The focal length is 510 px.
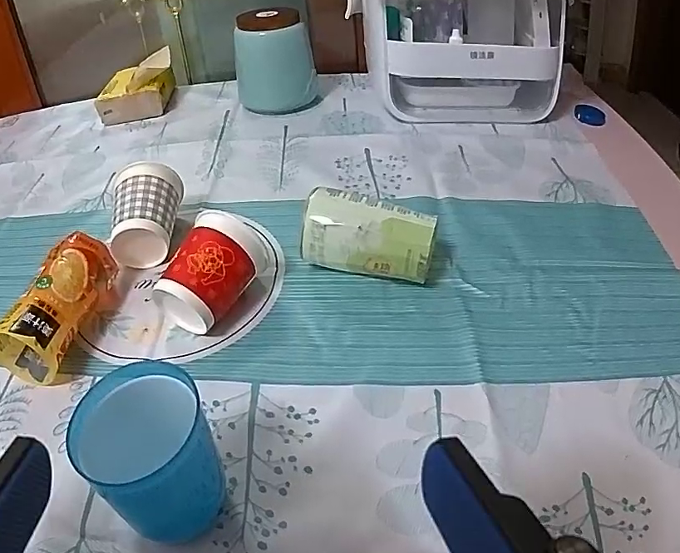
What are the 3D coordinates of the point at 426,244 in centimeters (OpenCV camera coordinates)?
(6.6, -2.4, 38.3)

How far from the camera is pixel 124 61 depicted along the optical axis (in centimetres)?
79.8

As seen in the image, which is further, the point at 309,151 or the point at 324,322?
the point at 309,151

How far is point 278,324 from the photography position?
1.281 feet

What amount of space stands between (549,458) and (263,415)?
0.642ft

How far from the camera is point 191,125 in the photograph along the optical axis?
66.6cm

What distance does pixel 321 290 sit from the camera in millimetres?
418

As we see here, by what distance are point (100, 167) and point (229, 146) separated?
0.173m

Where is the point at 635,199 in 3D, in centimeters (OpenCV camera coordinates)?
(35.1, -9.1, 52.0)

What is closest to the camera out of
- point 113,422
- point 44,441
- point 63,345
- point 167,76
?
point 113,422

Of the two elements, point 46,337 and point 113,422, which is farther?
point 46,337

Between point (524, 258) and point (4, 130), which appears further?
point (4, 130)

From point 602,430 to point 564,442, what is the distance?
3.4cm

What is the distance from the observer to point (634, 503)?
0.889 feet

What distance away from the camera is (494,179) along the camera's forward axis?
54.5 cm

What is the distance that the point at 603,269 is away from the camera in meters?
0.433

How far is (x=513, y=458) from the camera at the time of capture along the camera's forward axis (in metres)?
0.303

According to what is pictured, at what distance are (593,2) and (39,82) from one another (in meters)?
3.012

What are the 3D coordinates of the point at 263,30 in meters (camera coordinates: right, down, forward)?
(-0.086, -0.321, 0.603)

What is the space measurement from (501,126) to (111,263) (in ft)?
1.690

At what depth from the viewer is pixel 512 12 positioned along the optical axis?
21.81 inches

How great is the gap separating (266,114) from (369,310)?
395 millimetres

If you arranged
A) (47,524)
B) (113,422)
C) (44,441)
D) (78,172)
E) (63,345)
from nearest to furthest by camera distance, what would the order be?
1. (113,422)
2. (47,524)
3. (44,441)
4. (63,345)
5. (78,172)
